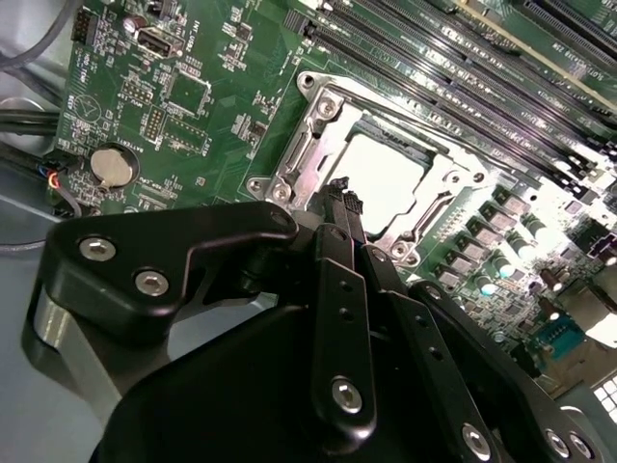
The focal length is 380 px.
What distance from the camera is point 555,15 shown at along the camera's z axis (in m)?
0.14

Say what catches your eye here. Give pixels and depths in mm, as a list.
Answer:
- cpu cover (308, 146): 174 mm

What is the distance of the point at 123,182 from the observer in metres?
0.19

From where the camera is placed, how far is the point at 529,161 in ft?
0.58

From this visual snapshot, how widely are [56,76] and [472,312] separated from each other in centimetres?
25.8

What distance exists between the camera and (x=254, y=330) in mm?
80

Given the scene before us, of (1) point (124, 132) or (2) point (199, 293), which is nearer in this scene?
(2) point (199, 293)

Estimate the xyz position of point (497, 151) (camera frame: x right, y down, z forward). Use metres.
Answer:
(0.090, -0.036, 0.179)

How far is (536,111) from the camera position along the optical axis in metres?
0.17

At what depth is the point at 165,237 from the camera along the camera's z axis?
0.08 meters

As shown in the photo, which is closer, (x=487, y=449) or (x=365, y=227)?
(x=487, y=449)

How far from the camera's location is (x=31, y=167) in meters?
0.20

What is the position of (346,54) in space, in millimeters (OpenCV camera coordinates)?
(16, -72, 158)

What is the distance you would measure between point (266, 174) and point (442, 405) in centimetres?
14.0

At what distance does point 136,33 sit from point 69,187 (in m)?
0.09

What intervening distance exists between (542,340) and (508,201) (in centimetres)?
10.9

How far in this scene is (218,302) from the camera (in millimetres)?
105

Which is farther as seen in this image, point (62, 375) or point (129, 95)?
point (129, 95)
